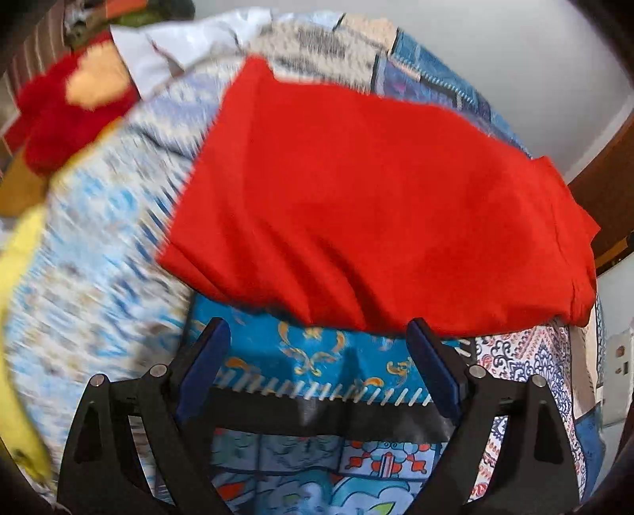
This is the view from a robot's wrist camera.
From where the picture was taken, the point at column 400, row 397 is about 141 mm away.
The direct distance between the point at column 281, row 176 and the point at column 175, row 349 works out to 124 mm.
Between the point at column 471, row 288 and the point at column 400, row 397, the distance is 105 mm.
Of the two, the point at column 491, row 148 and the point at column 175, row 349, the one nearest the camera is the point at column 175, row 349.
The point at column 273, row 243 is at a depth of 140 mm.
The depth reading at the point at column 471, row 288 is 173 mm.
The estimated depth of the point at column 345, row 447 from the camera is 120 mm.
